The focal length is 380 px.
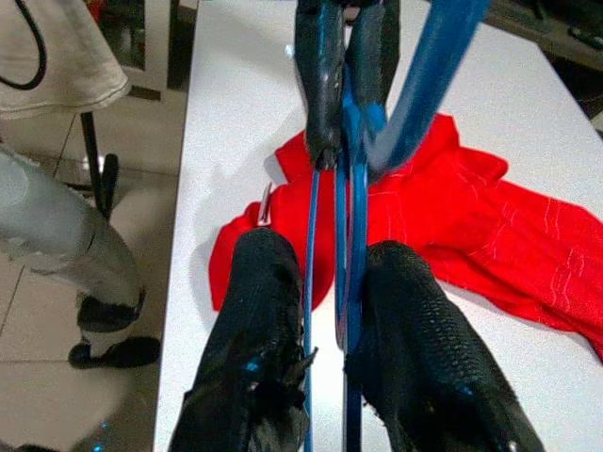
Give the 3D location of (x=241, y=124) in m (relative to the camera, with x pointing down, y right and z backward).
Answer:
(-0.093, -0.054, -0.360)

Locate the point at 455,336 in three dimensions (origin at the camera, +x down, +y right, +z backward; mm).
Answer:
(18, 25, -61)

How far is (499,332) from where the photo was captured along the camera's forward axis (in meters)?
0.338

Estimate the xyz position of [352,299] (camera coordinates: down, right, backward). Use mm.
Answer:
(16, 11, -82)

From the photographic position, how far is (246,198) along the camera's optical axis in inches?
12.42

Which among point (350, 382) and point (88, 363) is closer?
point (350, 382)

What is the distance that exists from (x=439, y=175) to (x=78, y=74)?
461 mm

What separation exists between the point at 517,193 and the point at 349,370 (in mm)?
449

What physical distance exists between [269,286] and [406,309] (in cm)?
2.5

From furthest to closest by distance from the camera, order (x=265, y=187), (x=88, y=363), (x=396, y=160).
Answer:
(x=88, y=363) → (x=265, y=187) → (x=396, y=160)

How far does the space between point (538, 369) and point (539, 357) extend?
0.013 m

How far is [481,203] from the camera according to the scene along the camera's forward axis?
336mm

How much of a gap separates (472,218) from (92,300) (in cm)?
55.1

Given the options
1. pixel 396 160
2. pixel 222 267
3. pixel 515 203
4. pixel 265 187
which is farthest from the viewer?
pixel 515 203

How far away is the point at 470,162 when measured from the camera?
386 millimetres

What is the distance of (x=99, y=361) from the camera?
0.776 meters

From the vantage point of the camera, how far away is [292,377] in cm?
6.3

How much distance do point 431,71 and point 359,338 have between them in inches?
2.15

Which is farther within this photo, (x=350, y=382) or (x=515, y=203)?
(x=515, y=203)

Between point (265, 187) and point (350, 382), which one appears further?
point (265, 187)

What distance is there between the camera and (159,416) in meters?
0.217

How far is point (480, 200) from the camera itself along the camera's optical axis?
1.111 feet

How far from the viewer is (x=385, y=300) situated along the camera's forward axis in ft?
0.236
